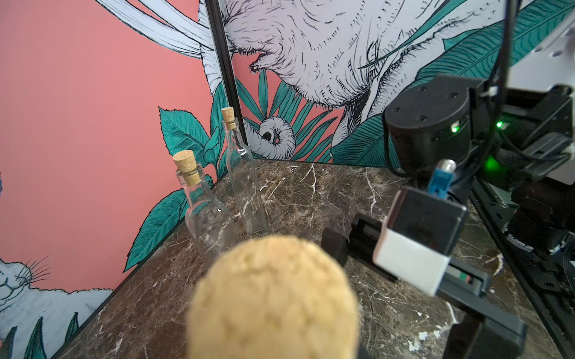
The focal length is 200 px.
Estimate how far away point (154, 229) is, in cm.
52.4
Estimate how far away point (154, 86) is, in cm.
50.9
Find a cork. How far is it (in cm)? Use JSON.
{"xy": [184, 159], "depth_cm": 22.6}
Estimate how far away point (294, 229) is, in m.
0.49
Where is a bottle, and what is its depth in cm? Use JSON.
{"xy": [240, 165], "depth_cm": 40.4}
